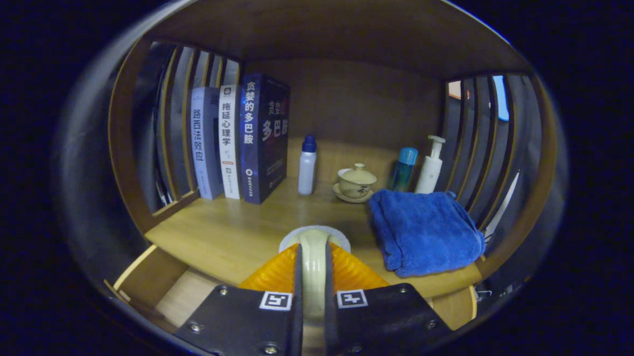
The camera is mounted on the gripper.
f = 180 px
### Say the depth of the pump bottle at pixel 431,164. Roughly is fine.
33 centimeters

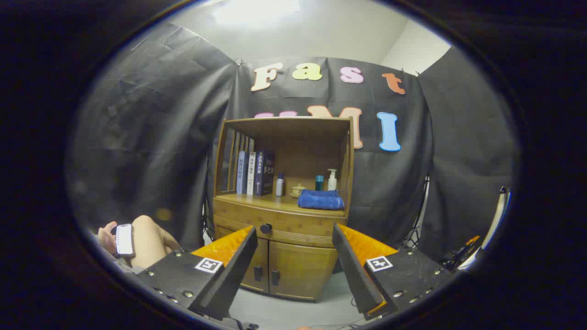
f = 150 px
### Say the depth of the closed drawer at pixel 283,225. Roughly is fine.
50 centimeters

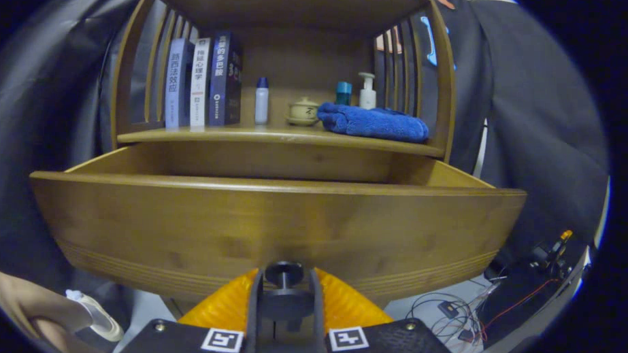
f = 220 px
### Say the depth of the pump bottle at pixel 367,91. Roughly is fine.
55 centimeters

